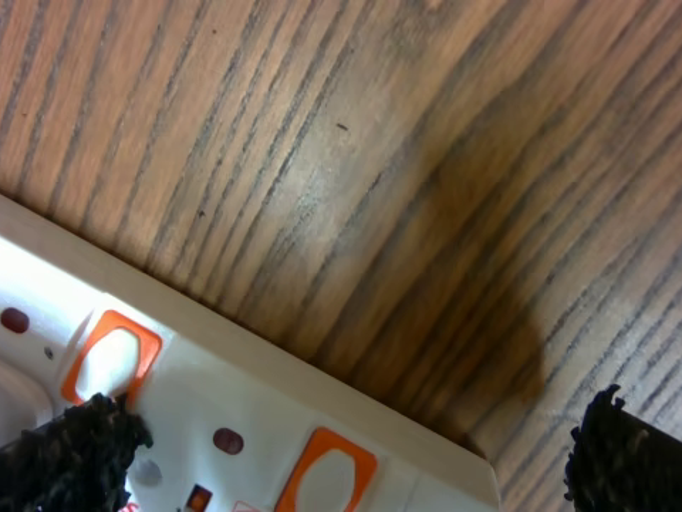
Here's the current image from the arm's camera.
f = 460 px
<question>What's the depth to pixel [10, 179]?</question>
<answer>about 0.127 m</answer>
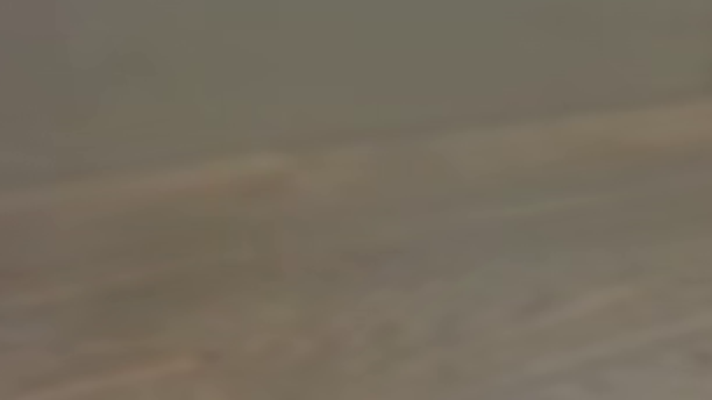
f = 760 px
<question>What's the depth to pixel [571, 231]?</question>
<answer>about 0.452 m</answer>
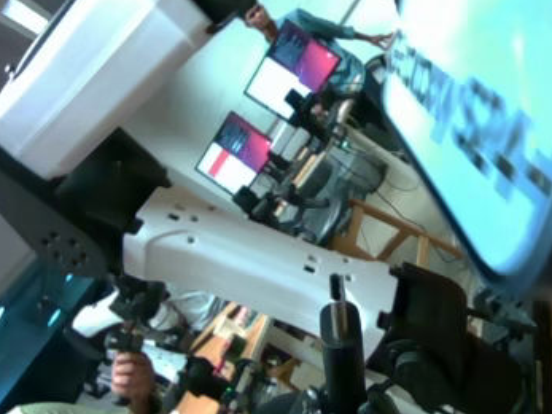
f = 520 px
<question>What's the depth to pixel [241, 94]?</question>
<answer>about 3.580 m</answer>
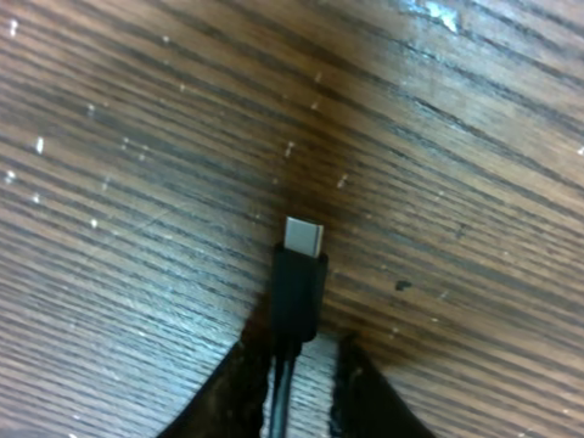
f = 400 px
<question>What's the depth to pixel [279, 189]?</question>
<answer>about 0.086 m</answer>
